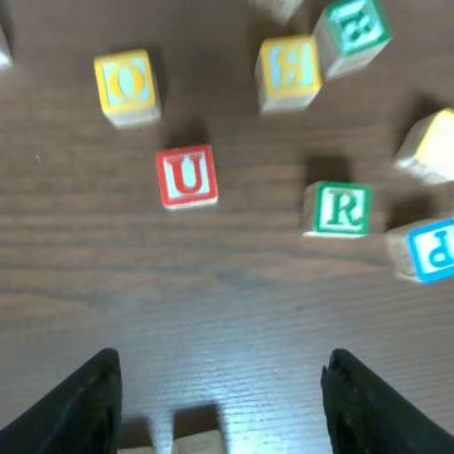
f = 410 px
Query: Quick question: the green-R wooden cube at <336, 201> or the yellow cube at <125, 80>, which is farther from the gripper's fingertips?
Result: The yellow cube
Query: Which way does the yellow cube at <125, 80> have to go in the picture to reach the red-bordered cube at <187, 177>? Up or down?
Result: Down
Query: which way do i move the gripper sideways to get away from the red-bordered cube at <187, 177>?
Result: Right
